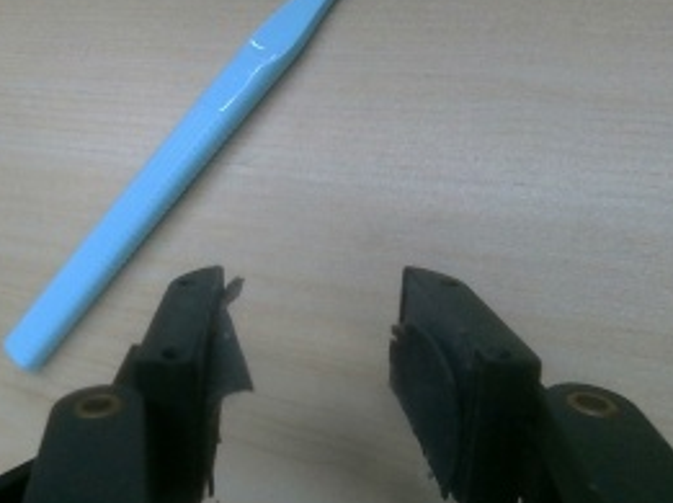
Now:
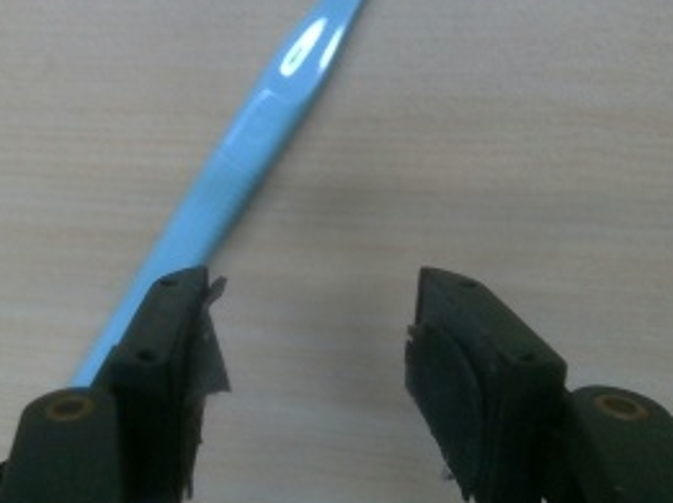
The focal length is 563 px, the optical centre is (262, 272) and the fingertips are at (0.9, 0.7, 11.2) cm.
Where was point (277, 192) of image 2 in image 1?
[243, 148]
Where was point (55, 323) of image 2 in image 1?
[32, 262]
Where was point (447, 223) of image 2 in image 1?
[406, 184]
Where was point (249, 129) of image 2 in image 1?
[223, 89]
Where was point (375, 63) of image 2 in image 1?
[343, 46]
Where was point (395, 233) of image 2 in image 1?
[355, 192]
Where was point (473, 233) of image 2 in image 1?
[432, 194]
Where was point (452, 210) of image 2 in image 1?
[411, 172]
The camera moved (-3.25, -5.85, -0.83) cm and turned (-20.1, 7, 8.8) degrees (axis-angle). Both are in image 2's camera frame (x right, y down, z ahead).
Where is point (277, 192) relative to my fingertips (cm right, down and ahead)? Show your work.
In image 1: (243, 148)
Lens distortion: small
Corrected for the turn = (243, 148) rotated by (20.1, -7, -8.8) degrees = (125, -79)
Shift in y = -79 - 192 = -271 px
Pixels from centre = -79 - 272 = -351 px
Depth = (focal length · move down - pixels from centre · move ahead) / shift = (563 · (-5.85) - (-351) · (-0.83)) / (-271) = (-3293.55 - 291.33) / (-271) = -3584.88 / (-271) = 13.2 cm
Right of the camera = (x - centre x) · depth / focal length = (277 - 262) · 13.2 / 563 = 0.4 cm
Down from the camera = (y - centre y) · depth / focal length = (192 - 272) · 13.2 / 563 = -1.9 cm
From the fingertips = (right, down, depth) - fingertips = (0.4, -1.9, 13.2) - (0.9, 0.7, 11.2) = (-0.5, -2.6, 2.0) cm
Between the fingers? no
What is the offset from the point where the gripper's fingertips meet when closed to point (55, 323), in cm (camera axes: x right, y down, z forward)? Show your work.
In image 1: (32, 262)
Lens distortion: small
Corrected for the turn = (32, 262) rotated by (20.1, -7, -8.8) degrees = (-86, 95)
Shift in y = 95 - 323 = -228 px
Pixels from centre = 95 - 272 = -177 px
Depth = (focal length · move down - pixels from centre · move ahead) / shift = (563 · (-5.85) - (-177) · (-0.83)) / (-228) = (-3293.55 - 146.91) / (-228) = -3440.46 / (-228) = 15.1 cm
Right of the camera = (x - centre x) · depth / focal length = (55 - 262) · 15.1 / 563 = -5.6 cm
Down from the camera = (y - centre y) · depth / focal length = (323 - 272) · 15.1 / 563 = 1.4 cm
From the fingertips = (right, down, depth) - fingertips = (-5.6, 1.4, 15.1) - (0.9, 0.7, 11.2) = (-6.5, 0.7, 3.9) cm
Between the fingers? no
